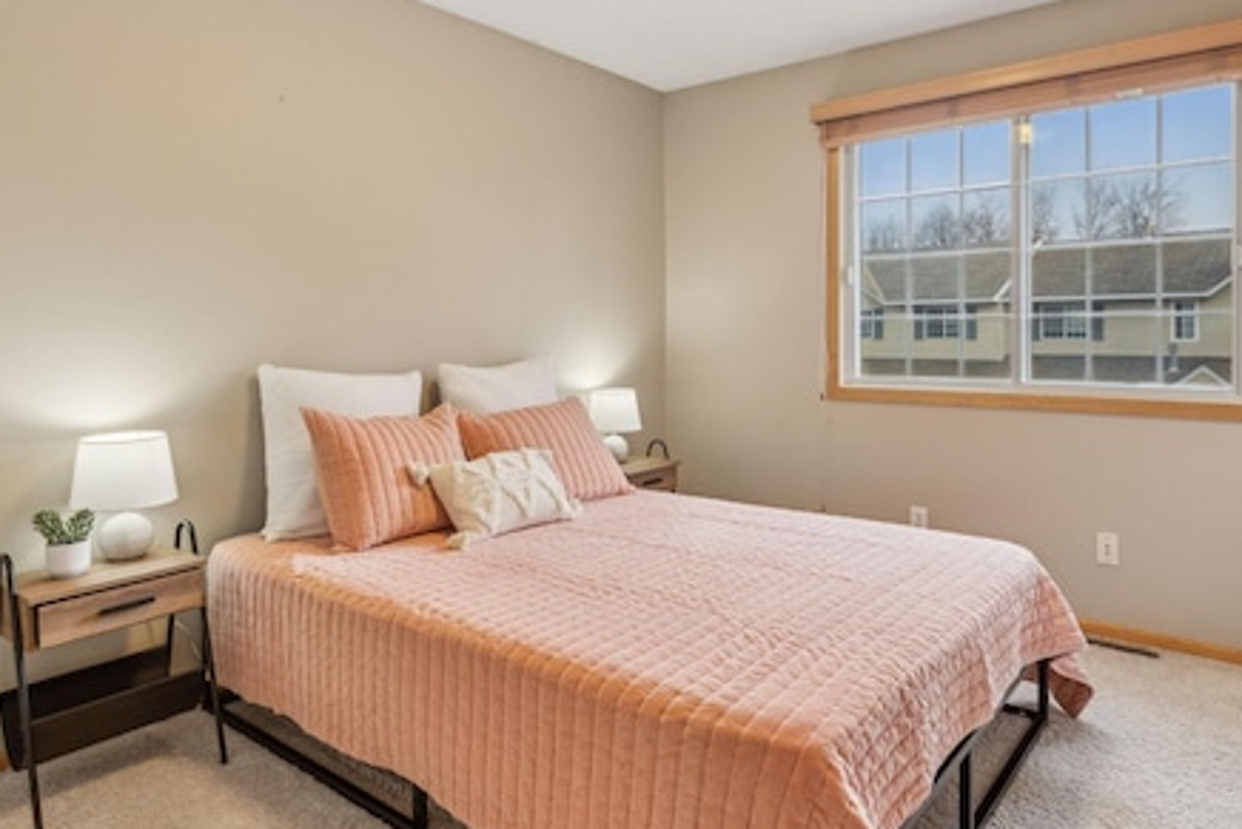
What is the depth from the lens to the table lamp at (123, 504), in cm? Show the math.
Edge pixels: (123, 430), (123, 561)
Actual span parallel to the image plane ≈ 35.9 cm
Span in pixels = 561 - 430 = 131 px
Focal length ≈ 830 px
Depth = focal length × actual span / span in pixels = 830 × 35.9 / 131 = 227.5 cm
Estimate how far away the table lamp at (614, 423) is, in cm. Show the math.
Edge pixels: (624, 386), (624, 461)
Actual span parallel to the image plane ≈ 35.2 cm
Span in pixels = 461 - 386 = 75 px
Depth = focal length × actual span / span in pixels = 830 × 35.2 / 75 = 389.5 cm
